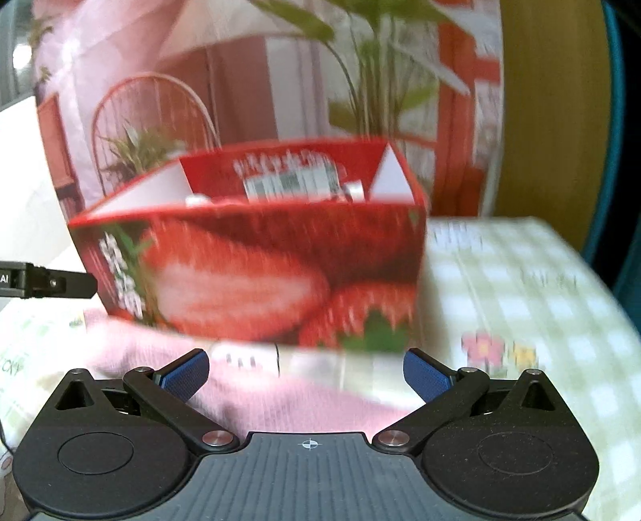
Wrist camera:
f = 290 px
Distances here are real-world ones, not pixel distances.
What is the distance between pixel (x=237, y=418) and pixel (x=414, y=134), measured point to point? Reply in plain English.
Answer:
Looks like 482 mm.
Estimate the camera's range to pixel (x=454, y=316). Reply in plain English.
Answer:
It's about 254 mm away.
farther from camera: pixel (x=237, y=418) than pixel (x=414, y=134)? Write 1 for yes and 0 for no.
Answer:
0
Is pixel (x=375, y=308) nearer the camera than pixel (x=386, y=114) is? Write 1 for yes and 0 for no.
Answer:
1
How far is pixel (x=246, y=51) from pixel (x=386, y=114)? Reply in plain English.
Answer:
Looks like 261 mm.
